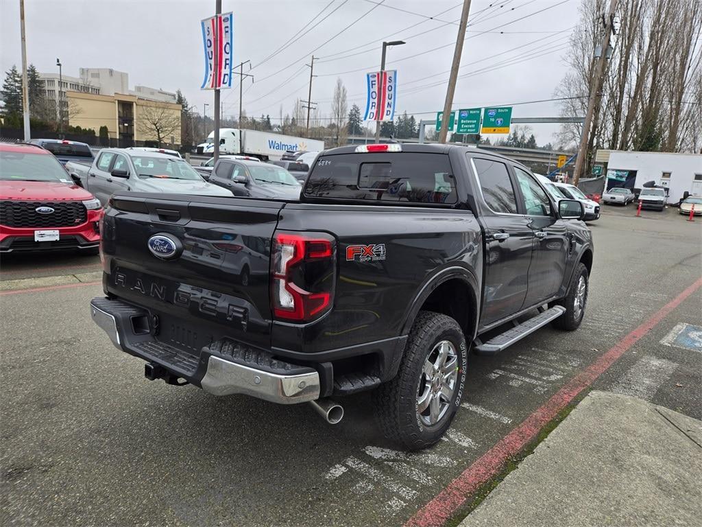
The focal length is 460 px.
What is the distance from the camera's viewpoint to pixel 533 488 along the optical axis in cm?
248

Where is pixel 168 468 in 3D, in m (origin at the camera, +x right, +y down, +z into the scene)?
(-1.02, 1.14, 2.56)

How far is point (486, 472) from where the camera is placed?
268 centimetres

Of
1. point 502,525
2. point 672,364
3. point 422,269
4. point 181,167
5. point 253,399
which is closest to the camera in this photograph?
point 502,525

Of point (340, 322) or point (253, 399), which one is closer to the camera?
point (340, 322)

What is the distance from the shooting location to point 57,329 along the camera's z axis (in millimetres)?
4500

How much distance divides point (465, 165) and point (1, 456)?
3.48 m

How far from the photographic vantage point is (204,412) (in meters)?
3.18

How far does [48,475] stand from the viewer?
246 cm

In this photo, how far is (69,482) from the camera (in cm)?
240

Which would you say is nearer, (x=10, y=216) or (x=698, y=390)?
(x=698, y=390)

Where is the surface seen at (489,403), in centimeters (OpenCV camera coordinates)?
(108, 109, 355)

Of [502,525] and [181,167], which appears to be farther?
[181,167]

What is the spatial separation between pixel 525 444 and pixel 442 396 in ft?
2.02

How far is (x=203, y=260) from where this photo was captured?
2352mm

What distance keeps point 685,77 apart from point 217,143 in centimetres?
3925

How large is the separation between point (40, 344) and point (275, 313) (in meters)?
3.18

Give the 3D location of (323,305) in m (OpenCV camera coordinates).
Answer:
(-0.13, 0.20, 2.14)

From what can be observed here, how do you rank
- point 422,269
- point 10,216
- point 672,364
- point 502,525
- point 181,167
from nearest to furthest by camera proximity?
1. point 502,525
2. point 422,269
3. point 672,364
4. point 10,216
5. point 181,167

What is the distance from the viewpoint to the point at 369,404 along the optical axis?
11.3ft

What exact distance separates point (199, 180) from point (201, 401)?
8.34 meters

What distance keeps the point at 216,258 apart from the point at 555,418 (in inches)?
105

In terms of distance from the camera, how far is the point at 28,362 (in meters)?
3.76
